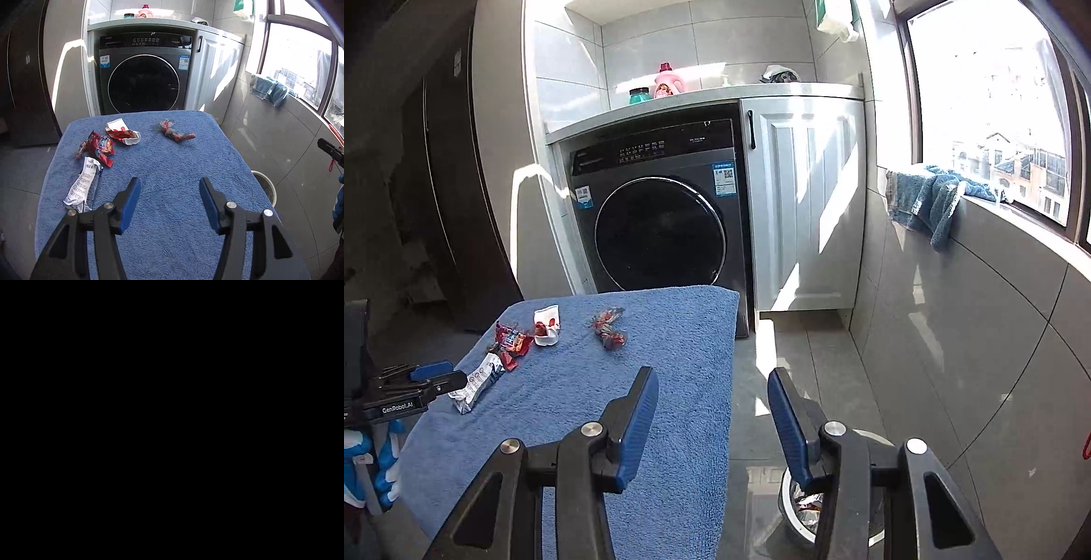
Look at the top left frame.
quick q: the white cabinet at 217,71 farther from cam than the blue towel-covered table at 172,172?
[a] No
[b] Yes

b

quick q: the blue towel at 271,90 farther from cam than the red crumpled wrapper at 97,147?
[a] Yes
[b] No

a

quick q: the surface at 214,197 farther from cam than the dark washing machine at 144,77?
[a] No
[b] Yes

a

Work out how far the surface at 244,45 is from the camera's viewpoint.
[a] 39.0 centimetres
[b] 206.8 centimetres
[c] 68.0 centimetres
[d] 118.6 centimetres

c

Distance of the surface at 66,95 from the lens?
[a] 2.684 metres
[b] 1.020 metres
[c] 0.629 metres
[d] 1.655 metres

c

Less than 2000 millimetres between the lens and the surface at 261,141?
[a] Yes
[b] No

a

